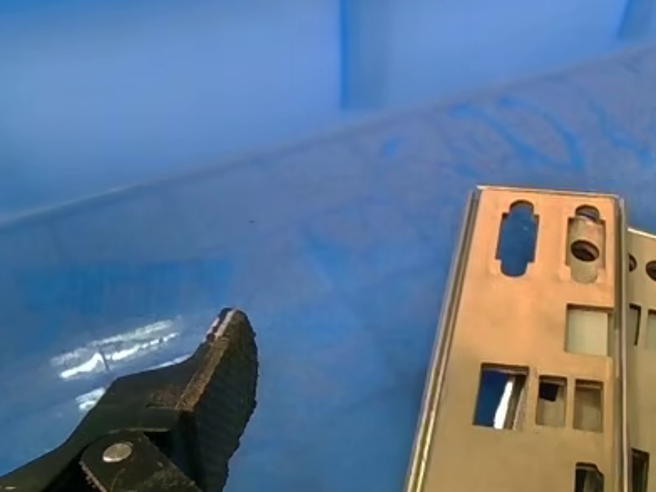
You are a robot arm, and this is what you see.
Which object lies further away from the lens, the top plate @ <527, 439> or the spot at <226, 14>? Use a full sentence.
As for the top plate @ <527, 439> and the spot at <226, 14>, the farther away is the spot at <226, 14>.
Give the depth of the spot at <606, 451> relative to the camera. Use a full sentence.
From the viewpoint of this photo, the spot at <606, 451> is 17.1 cm away.
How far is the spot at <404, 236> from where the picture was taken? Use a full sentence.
The spot at <404, 236> lies at roughly 25.5 cm from the camera.
